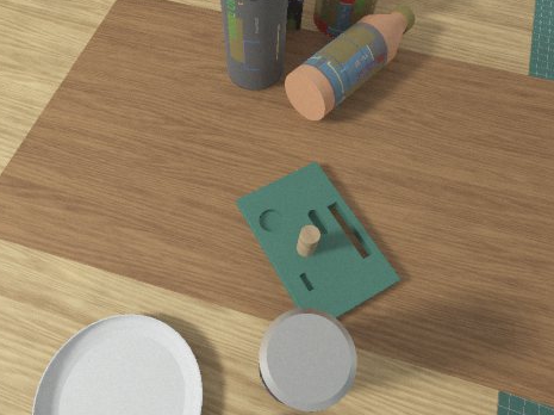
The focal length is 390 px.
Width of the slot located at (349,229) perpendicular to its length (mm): 11
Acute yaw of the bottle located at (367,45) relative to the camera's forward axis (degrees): 40
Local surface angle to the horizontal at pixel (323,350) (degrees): 0
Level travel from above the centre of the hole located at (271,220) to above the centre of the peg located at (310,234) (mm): 42
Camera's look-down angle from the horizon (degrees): 64
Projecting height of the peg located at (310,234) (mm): 34
